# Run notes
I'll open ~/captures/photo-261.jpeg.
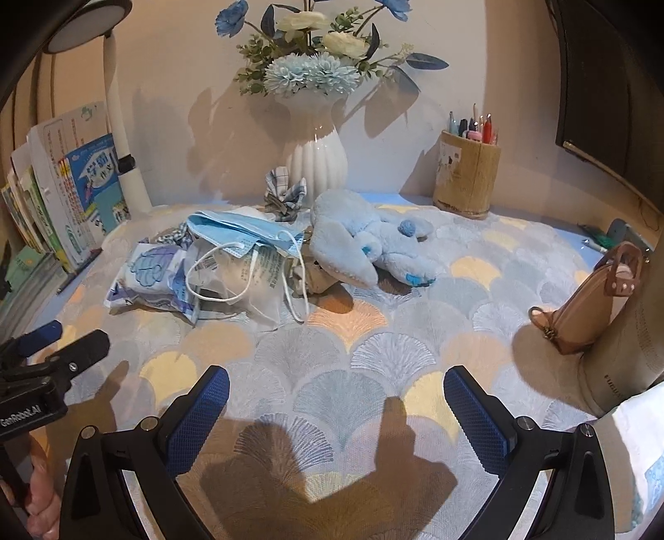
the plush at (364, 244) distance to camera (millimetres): 194
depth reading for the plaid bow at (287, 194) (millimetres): 295
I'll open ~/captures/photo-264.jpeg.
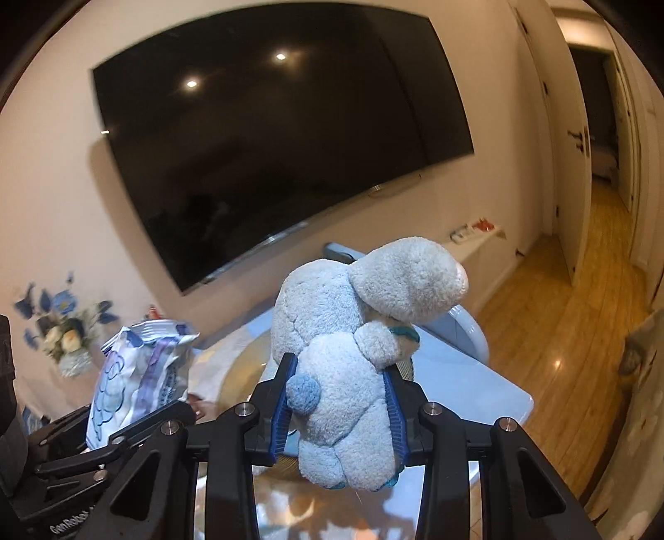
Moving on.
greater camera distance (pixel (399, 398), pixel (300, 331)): pixel (300, 331)
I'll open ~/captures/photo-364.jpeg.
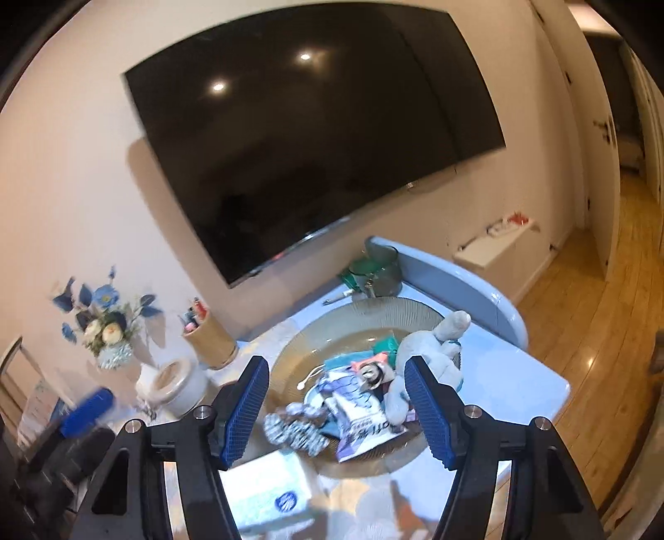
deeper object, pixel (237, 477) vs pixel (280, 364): pixel (280, 364)
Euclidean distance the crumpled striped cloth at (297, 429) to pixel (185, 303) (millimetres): 450
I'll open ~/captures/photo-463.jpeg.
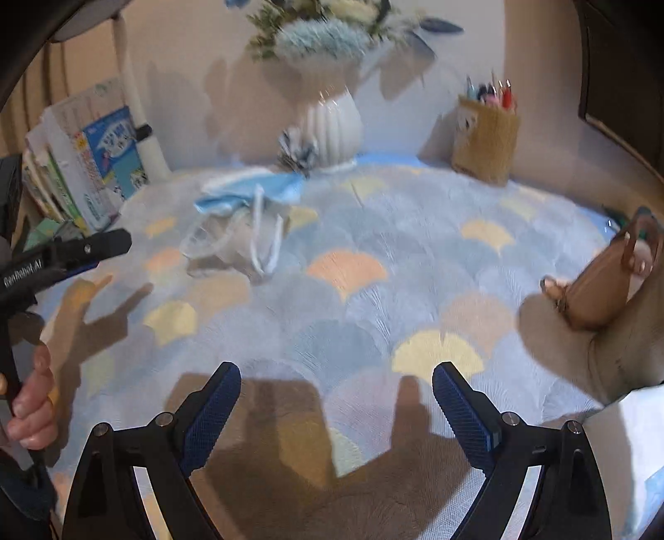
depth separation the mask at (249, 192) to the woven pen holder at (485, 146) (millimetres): 70
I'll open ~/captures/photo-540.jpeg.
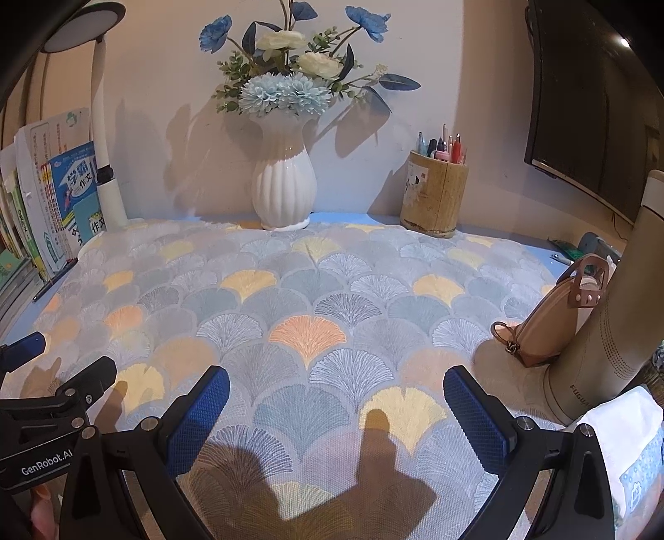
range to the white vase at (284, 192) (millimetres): 301
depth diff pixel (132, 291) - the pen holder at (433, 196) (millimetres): -95
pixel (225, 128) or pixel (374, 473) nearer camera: pixel (374, 473)
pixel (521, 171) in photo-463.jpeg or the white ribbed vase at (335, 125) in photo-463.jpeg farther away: pixel (521, 171) in photo-463.jpeg
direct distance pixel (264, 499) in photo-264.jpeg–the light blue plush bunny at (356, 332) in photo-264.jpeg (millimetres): 269
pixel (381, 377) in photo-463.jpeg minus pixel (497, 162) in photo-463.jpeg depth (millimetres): -121
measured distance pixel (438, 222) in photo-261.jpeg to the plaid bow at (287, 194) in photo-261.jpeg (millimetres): 192
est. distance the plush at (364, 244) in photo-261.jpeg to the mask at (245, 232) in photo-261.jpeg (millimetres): 93
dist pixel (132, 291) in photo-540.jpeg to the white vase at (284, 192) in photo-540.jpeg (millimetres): 223
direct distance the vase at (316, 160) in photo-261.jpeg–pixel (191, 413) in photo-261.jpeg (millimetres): 293
